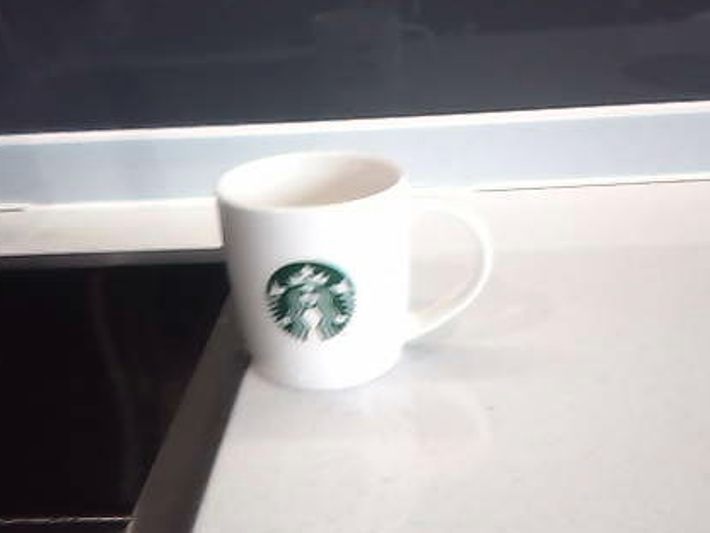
The distance from the camera to point (x=17, y=187) is 623 millimeters.
Looking through the camera, the counter seen at (x=630, y=479) is about 279 millimeters away.
The mug seen at (x=318, y=267) sits 325 millimeters from the camera.
